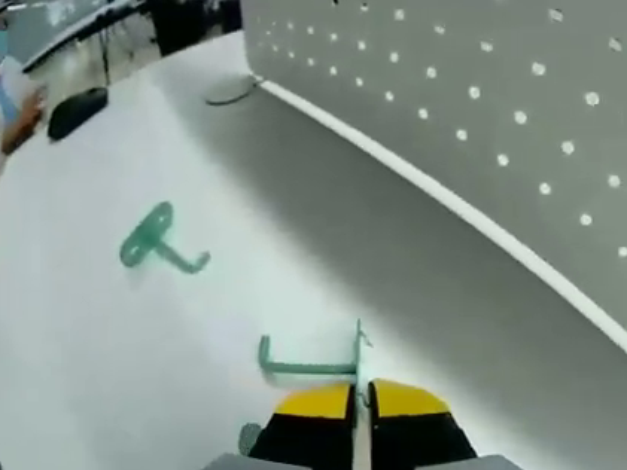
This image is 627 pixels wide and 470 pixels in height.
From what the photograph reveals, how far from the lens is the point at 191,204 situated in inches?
7.71

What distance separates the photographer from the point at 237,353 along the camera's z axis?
5.33 inches

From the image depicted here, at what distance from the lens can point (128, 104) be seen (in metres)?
0.314

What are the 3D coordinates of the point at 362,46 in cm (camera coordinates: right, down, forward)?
(2.6, -11.4, 16.5)

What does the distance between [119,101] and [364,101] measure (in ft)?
1.069

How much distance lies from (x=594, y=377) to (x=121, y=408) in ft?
0.793

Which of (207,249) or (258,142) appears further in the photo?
(258,142)

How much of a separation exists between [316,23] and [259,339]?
19.9 centimetres

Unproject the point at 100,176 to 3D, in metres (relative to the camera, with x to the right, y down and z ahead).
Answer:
(-0.190, -0.050, 0.229)

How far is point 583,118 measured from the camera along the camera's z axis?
8.5cm

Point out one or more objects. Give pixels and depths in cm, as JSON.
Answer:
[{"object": "green hook", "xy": [309, 369], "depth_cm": 12.8}, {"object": "pegboard", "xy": [550, 60], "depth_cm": 8.4}]

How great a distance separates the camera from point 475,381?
0.381 ft

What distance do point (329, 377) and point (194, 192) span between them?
0.480 feet

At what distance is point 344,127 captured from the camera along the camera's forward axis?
23.2 cm

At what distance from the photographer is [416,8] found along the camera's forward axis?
0.393 feet

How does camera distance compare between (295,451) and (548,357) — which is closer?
(295,451)

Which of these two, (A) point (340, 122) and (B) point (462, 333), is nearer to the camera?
(B) point (462, 333)

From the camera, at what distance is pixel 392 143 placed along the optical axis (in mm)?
193
